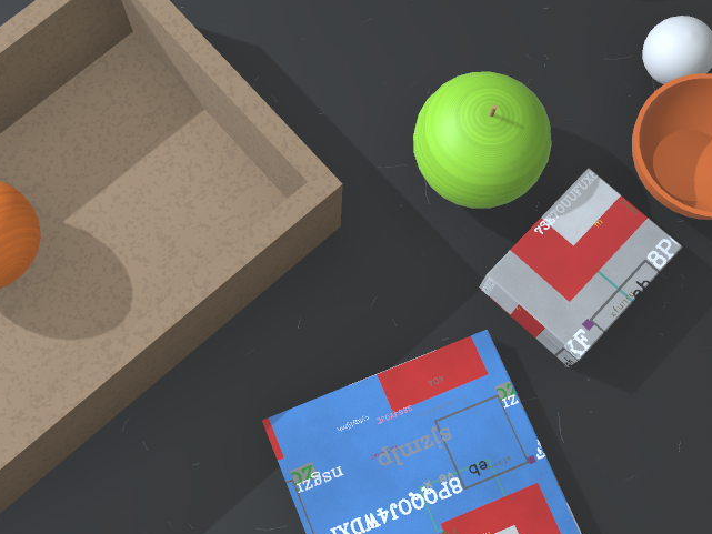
> How far is it from the box near (579, 268) over to the ball near (679, 49) (metres)? Round it.
It comes to 0.15 m.
> Please tell me the depth of the ball near (679, 49) as seen from the camera. Measure in metres. Round it.
I'd estimate 0.61 m.
> Tell me the distance between the camera and the bowl near (710, 147). Measure in metres. Round it.
It's 0.63 m away.
> How far does the camera sit from the spot at (282, 320) (metres)? Round it.
0.60 m, roughly.
> Estimate depth: the spot at (162, 41). Measure in metres. Round it.
It's roughly 0.60 m from the lens.
> Checking: how far is the spot at (122, 203) from the spot at (674, 131) (metres)? Round it.
Roughly 0.34 m in a straight line.
> Where along the depth axis is the spot at (701, 194), counting from the camera (metres)? Round it.
Somewhere near 0.63 m.
